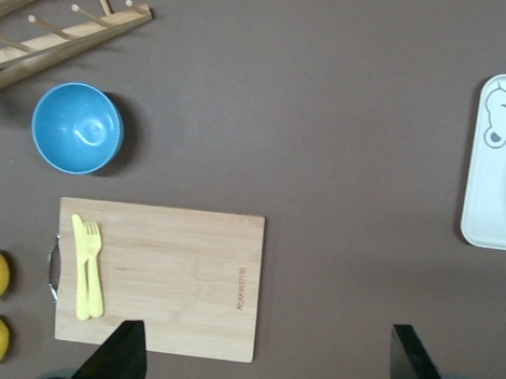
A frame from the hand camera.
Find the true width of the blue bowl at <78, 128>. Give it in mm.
131

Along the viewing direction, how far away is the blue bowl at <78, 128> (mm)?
652

